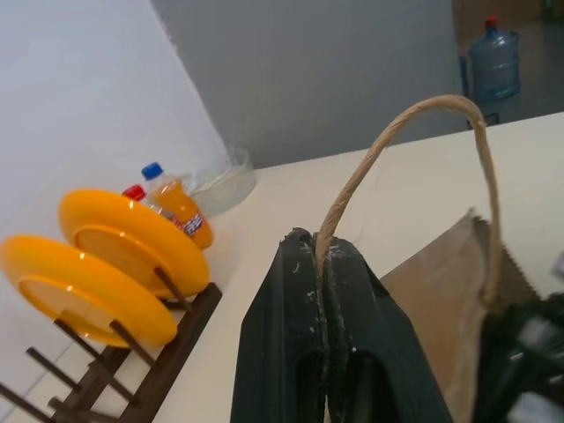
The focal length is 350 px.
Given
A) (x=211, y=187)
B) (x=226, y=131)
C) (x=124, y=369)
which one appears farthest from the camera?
(x=226, y=131)

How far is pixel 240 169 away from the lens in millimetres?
717

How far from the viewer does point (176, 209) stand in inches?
21.53

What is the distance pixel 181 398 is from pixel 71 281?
15.9 centimetres

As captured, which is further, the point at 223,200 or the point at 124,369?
the point at 223,200

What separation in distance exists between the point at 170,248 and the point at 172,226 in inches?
1.01

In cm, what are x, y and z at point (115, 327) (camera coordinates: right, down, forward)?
(-16.3, 11.1, 33.9)

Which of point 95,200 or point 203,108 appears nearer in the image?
point 95,200

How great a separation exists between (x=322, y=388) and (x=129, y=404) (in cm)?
36.2

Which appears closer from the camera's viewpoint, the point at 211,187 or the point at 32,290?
the point at 32,290

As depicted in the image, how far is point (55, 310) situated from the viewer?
0.396 m

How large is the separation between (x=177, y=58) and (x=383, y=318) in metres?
0.855

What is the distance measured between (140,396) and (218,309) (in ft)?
0.425

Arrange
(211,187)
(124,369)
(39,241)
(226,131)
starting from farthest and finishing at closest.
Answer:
(226,131), (211,187), (124,369), (39,241)

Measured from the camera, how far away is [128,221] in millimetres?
357

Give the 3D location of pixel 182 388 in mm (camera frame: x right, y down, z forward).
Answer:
(-103, 182, 362)

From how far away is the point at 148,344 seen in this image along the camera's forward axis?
1.236ft

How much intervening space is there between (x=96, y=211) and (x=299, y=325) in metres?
0.359

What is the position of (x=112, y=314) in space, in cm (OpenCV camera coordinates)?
(-16.1, 9.6, 33.0)

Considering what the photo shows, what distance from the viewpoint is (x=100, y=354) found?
423 mm

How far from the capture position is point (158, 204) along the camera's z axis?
53.2cm

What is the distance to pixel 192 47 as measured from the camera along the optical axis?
767mm

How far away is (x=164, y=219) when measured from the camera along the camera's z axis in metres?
0.365
